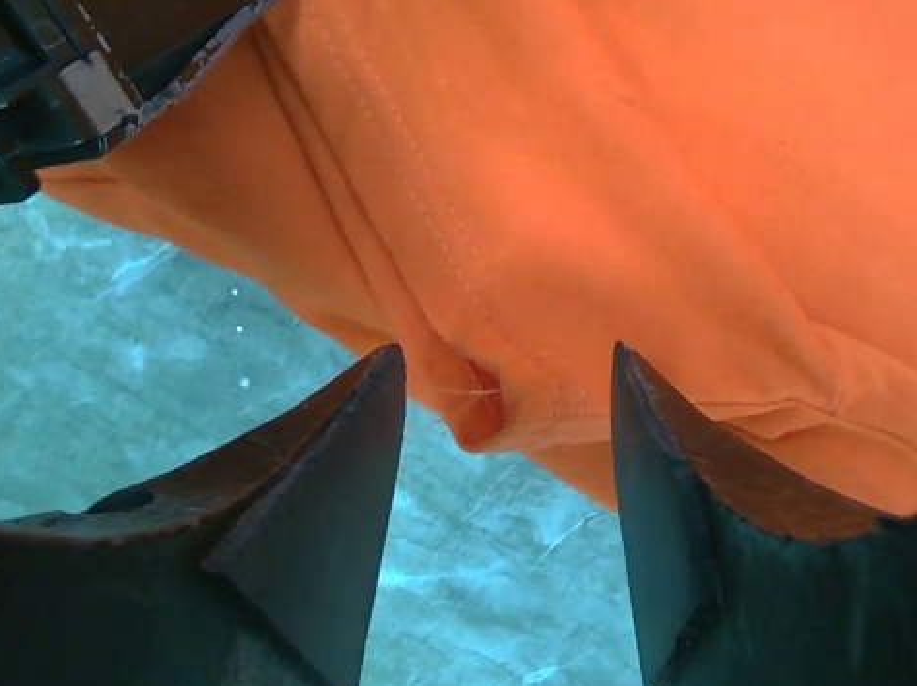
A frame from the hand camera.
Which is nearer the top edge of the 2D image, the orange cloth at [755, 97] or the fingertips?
The orange cloth at [755, 97]
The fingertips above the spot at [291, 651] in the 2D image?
Yes
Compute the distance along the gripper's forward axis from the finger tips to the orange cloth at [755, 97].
0.071 m
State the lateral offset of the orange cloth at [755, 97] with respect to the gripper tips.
Right by 0.059 m
